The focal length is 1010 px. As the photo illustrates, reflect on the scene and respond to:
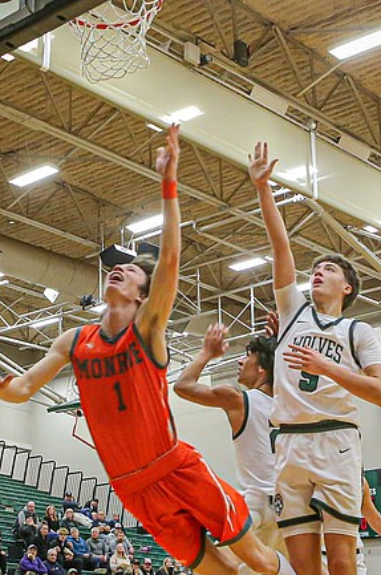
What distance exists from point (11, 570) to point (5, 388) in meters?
16.5

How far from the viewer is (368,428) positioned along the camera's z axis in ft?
89.1

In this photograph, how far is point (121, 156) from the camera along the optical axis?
1890cm

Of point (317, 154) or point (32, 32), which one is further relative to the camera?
point (317, 154)

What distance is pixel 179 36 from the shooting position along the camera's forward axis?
15897 millimetres

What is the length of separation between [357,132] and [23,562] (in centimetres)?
1015

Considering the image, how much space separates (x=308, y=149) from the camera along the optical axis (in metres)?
14.8

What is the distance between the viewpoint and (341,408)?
16.9 feet

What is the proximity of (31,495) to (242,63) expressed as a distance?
1738 cm

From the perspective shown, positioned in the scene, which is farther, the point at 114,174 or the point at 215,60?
the point at 114,174

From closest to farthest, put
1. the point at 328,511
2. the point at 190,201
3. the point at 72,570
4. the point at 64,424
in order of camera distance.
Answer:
the point at 328,511 < the point at 72,570 < the point at 190,201 < the point at 64,424

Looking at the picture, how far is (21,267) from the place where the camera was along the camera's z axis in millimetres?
23034

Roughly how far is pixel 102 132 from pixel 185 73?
6.40 meters

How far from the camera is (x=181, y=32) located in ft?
51.9

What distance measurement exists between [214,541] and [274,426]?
4.37ft

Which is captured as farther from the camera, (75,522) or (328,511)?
(75,522)

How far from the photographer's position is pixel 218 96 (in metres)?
13.4

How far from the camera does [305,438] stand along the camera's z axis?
5.06 meters

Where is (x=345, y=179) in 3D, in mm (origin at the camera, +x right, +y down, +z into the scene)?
(2350, -1625, 15374)

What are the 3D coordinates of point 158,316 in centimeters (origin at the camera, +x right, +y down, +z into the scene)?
(-14, 13, 437)

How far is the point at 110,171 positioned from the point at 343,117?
507cm

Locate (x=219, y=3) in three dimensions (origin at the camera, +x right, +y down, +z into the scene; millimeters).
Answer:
(448, -4353, 15664)

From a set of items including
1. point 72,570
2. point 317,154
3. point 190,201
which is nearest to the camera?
point 317,154
